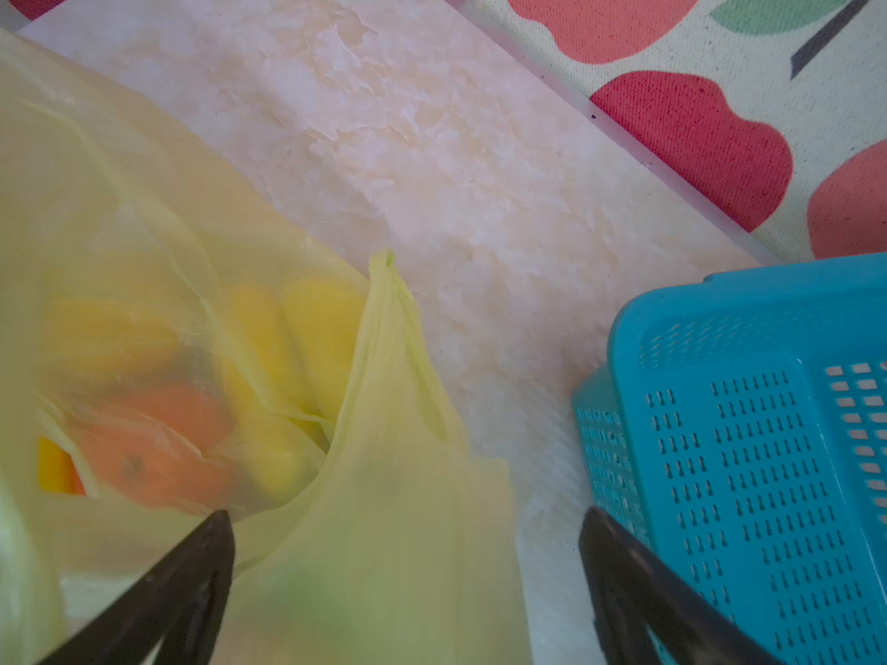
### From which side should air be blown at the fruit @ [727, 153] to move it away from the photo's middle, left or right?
Left

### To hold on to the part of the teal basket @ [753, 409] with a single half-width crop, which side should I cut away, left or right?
Left

